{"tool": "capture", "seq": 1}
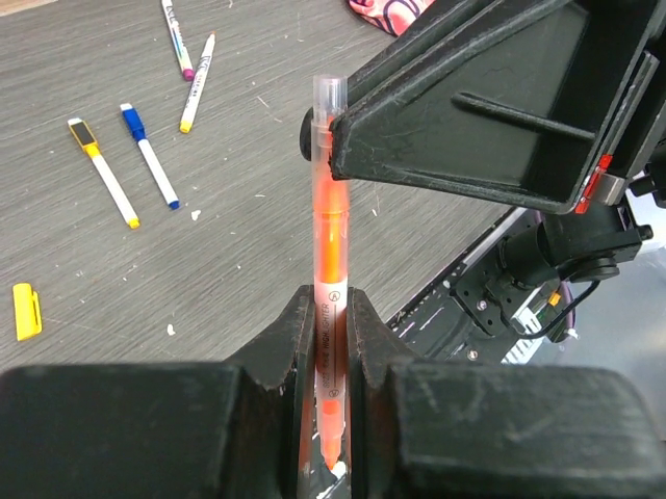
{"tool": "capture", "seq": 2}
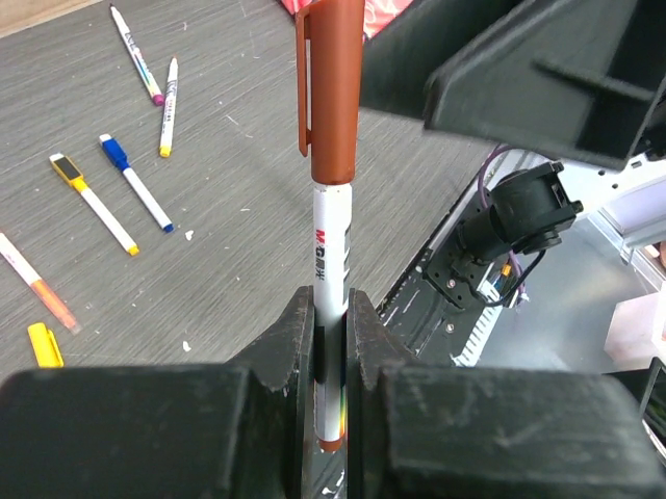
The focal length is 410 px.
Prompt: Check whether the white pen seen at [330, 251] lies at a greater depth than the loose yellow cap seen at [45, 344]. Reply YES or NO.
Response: NO

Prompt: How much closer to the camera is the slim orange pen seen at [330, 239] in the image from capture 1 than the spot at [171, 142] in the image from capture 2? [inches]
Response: 12.0

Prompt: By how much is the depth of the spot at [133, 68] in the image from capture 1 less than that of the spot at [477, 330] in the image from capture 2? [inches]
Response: 4.0

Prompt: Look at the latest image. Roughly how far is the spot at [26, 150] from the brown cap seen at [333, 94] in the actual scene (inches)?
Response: 15.2

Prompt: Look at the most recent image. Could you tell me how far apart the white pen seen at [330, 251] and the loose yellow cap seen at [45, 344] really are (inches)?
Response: 11.9

